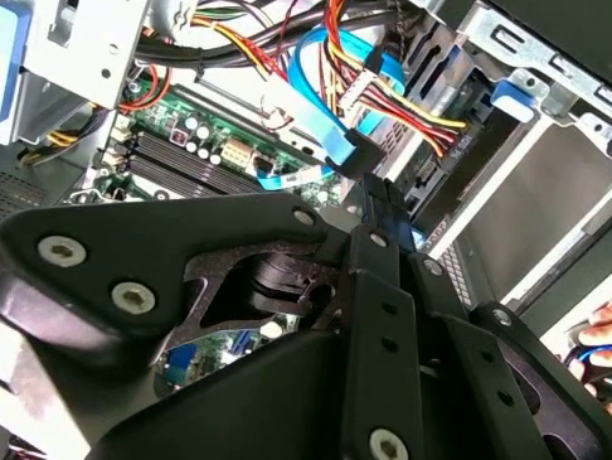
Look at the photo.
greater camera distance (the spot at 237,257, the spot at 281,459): The spot at 237,257
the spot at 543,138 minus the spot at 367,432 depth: 9.3 in
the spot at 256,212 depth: 4.2 in
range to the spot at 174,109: 13.9 in
